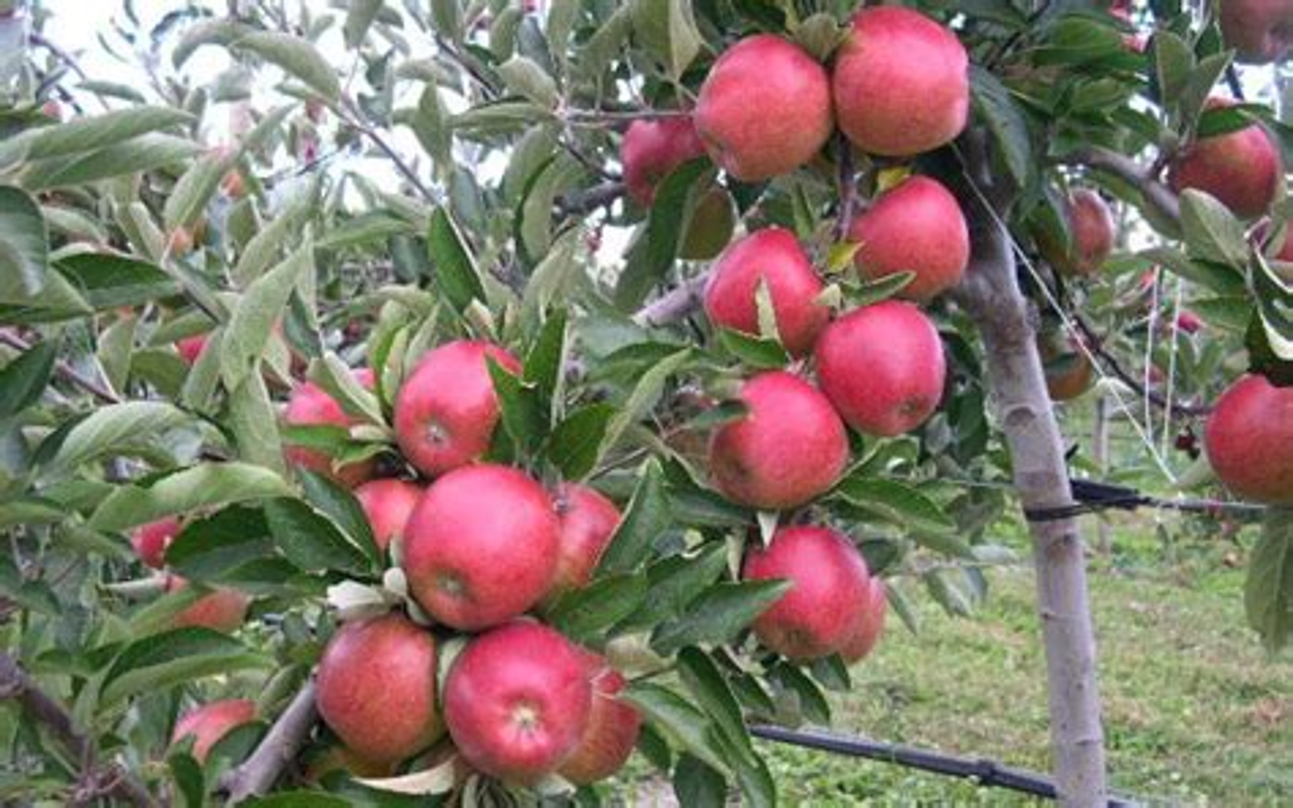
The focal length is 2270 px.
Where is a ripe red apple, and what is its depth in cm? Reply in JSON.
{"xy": [481, 547], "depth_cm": 102.9}
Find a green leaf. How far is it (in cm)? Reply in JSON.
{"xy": [186, 495], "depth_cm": 107.2}
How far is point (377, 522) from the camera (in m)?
1.11
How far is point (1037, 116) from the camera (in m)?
1.35
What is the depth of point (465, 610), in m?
1.06
